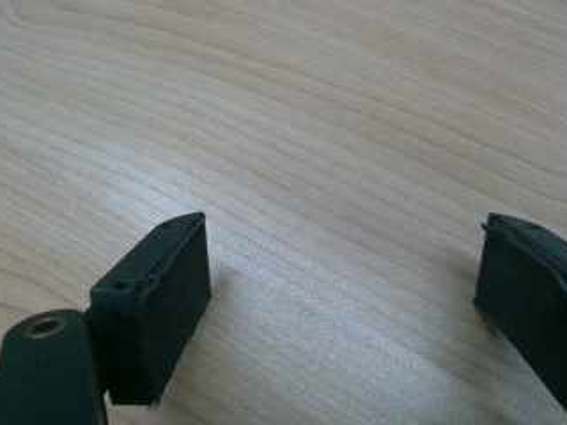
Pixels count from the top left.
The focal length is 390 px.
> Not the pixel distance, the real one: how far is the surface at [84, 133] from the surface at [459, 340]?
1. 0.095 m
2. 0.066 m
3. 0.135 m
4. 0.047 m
3
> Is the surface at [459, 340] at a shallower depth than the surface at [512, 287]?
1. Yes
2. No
2
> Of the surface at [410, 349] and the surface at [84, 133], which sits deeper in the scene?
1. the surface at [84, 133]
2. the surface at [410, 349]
1
